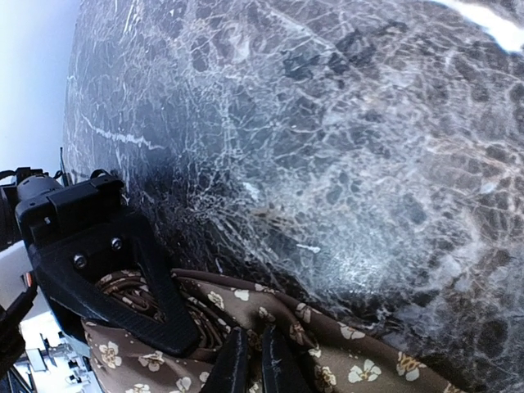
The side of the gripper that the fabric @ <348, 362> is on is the right.
